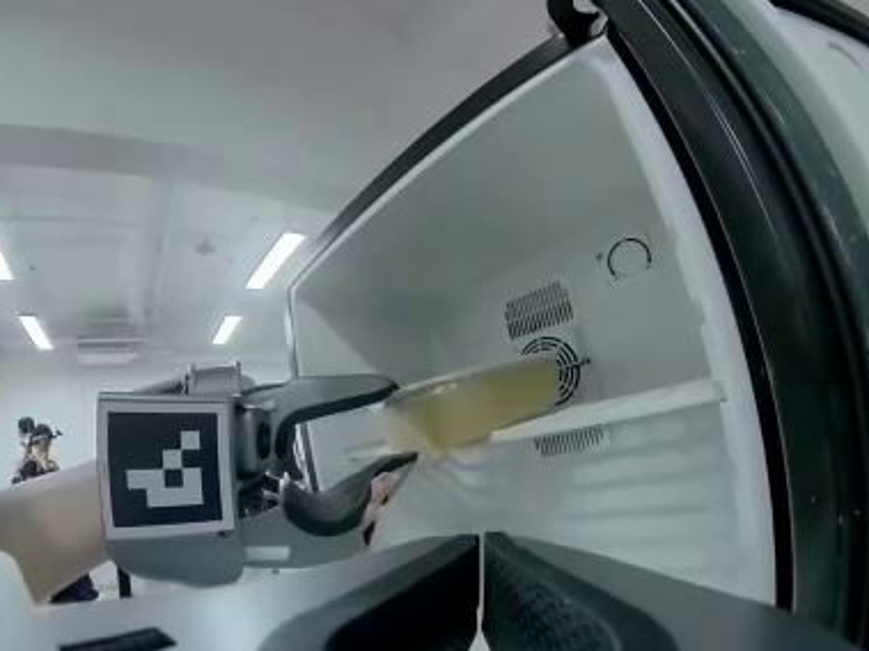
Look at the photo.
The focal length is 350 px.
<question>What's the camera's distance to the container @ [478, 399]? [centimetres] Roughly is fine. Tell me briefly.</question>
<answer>From where the picture was taken, the container @ [478, 399] is about 24 cm away.</answer>
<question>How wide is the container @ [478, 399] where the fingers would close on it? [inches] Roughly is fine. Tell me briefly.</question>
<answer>In reality, the container @ [478, 399] is 2 in wide.</answer>
